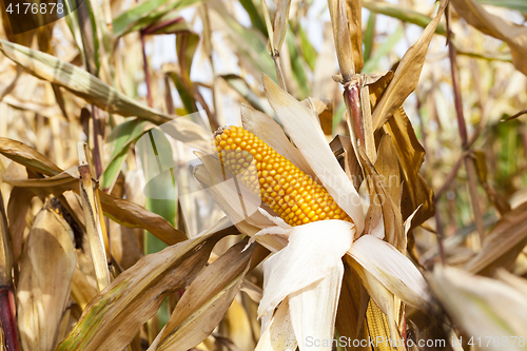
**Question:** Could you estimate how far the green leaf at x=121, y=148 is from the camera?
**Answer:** Looks like 22.3 in.

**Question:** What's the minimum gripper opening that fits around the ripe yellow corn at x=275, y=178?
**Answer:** It measures about 1.6 in.

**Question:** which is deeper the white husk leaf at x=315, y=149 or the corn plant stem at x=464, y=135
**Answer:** The corn plant stem sits farther back.

